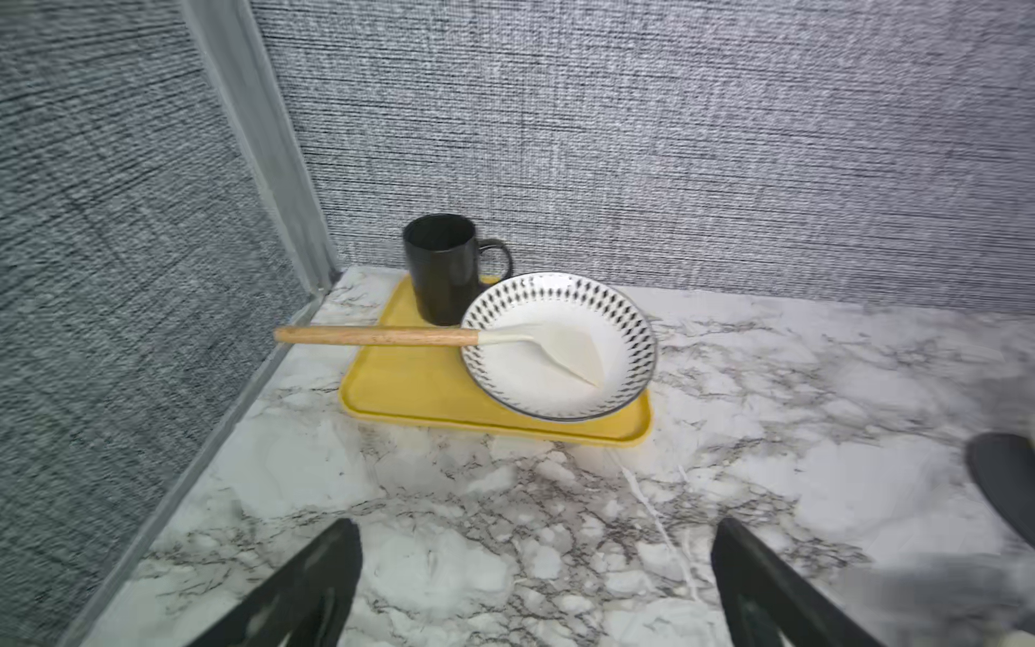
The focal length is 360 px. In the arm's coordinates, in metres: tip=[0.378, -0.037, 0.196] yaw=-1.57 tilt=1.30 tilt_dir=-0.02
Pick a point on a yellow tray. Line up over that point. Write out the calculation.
Yellow tray: pixel (426, 385)
Going straight down, the gripper lands: below the picture
Offset right in the picture ≈ -0.093 m
Offset up in the picture ≈ 0.195 m
Picture right, in the arm's axes = (cos(yaw), sin(yaw)) = (cos(-1.57), sin(-1.57)) = (0.001, -1.000)
Picture up, in the arm's axes = (-sin(yaw), cos(yaw)) = (1.000, 0.001)
Move = offset right × picture right + offset up × picture up = -0.093 × (0.001, -1.000) + 0.195 × (1.000, 0.001) = (0.195, 0.093) m
Goal = tip + move = (0.378, -0.037) + (0.195, 0.093) = (0.573, 0.056) m
Distance to move = √(0.195² + 0.093²) = 0.216 m
Lined up already (within 0.02 m)? 0.216 ≥ 0.02, so no
